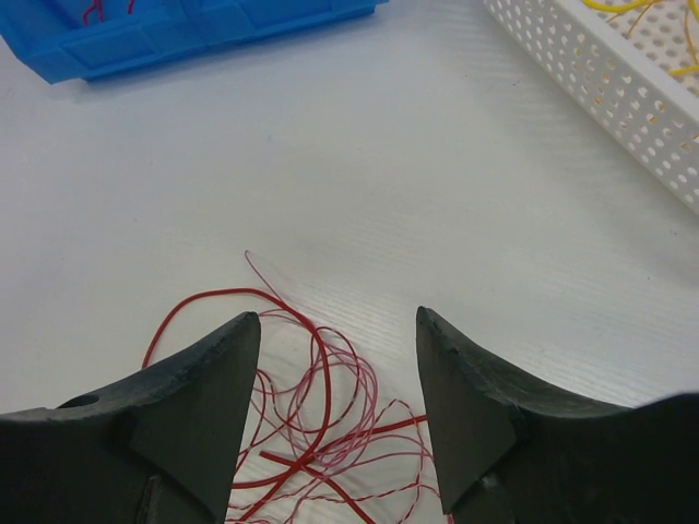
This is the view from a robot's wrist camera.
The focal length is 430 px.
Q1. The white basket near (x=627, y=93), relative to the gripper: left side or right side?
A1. right

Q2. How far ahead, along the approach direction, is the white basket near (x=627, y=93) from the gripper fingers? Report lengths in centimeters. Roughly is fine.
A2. 13

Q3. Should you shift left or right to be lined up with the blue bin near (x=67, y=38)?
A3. left

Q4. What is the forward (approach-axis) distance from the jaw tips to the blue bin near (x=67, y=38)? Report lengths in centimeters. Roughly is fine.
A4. 28

